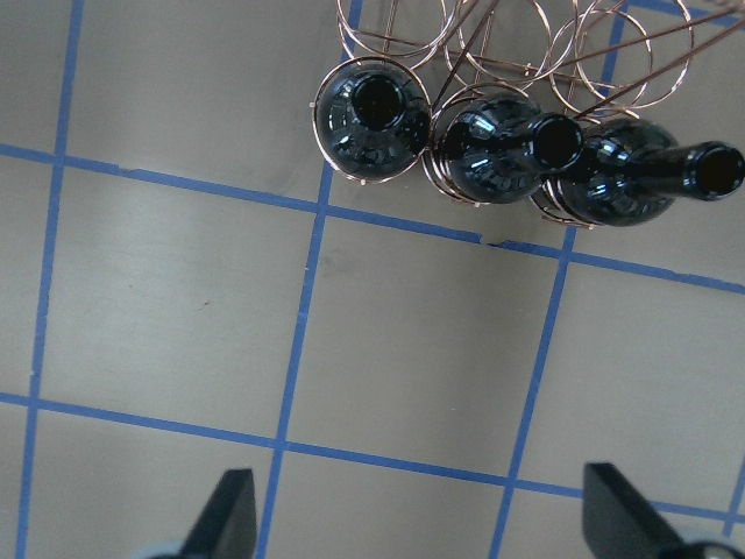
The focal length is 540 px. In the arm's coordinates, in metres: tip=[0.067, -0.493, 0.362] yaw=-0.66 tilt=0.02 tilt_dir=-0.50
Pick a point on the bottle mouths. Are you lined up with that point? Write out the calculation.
Bottle mouths: pixel (560, 141)
Where the gripper would land: (382, 306)
Gap right in the image ≈ 0.080 m
Gap up in the image ≈ 0.114 m
Image right, in the arm's axes = (cos(yaw), sin(yaw)) = (cos(-0.66), sin(-0.66)) = (0.790, -0.613)
Image up, in the arm's axes = (-sin(yaw), cos(yaw)) = (0.613, 0.790)
Move = gap right × image right + gap up × image up = 0.080 × (0.790, -0.613) + 0.114 × (0.613, 0.790) = (0.133, 0.041) m
New position = tip + move = (0.067, -0.493) + (0.133, 0.041) = (0.200, -0.452) m
Length of the move = √(0.133² + 0.041²) = 0.139 m
Lined up (within 0.02 m)? 0.139 ≥ 0.02, so no
